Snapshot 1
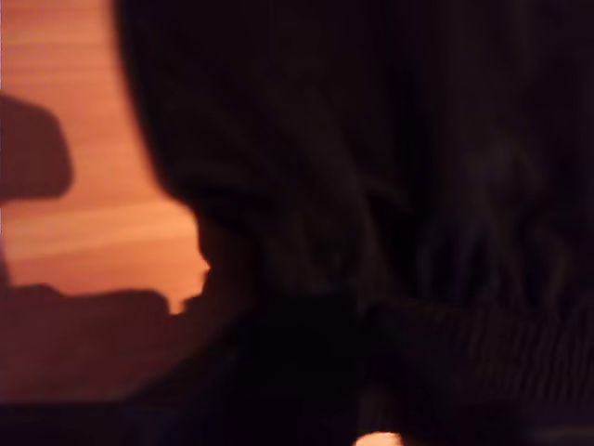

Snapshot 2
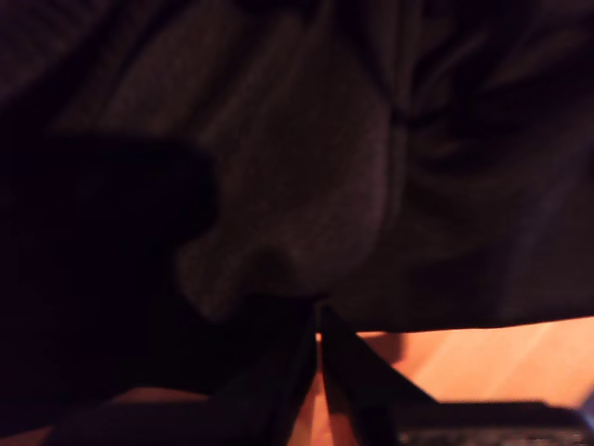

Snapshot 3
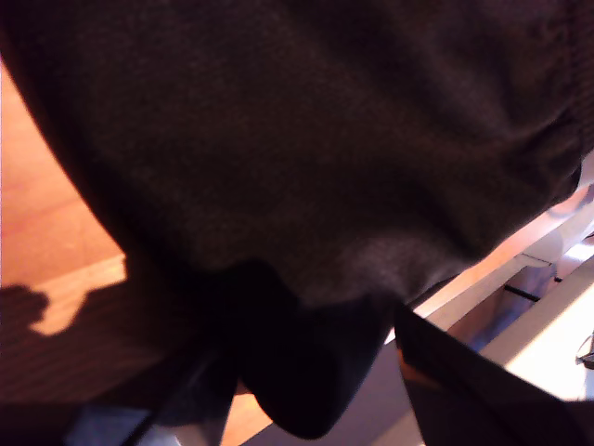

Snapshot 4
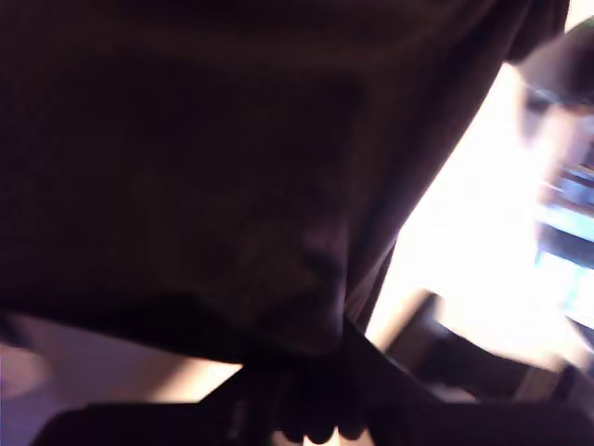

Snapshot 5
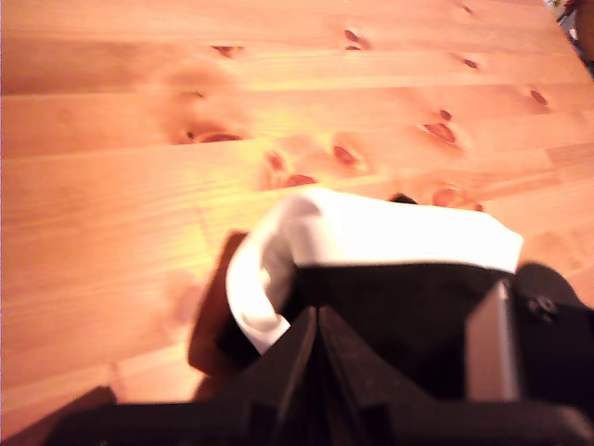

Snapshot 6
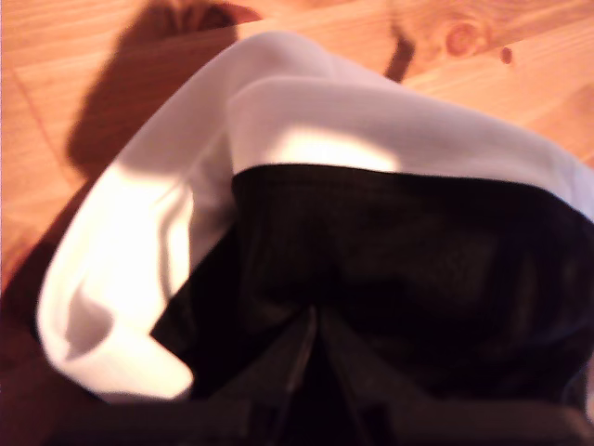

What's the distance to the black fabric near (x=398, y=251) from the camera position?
approximately 141 millimeters
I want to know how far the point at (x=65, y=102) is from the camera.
approximately 157 millimeters
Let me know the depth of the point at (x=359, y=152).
approximately 140 millimeters
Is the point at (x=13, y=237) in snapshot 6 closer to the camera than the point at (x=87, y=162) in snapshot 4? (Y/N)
N
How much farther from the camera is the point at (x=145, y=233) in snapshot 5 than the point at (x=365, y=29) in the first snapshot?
167 millimeters
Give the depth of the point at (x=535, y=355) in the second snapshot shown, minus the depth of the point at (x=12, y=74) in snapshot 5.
-106 millimeters
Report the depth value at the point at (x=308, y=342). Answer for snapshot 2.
approximately 108 millimeters
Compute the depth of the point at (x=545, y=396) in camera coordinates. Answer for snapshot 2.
approximately 199 millimeters
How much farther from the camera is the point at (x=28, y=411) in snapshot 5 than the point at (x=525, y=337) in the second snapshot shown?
44 millimeters
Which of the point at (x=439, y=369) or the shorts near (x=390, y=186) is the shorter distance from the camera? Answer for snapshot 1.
the point at (x=439, y=369)
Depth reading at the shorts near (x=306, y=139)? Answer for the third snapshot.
approximately 118 millimeters
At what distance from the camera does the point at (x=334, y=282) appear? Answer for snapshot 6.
approximately 140 millimeters
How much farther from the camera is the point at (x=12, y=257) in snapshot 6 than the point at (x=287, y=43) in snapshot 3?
38 millimeters
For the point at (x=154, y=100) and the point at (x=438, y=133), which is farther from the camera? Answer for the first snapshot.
the point at (x=438, y=133)
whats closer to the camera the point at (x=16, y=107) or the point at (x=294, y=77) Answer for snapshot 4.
the point at (x=16, y=107)
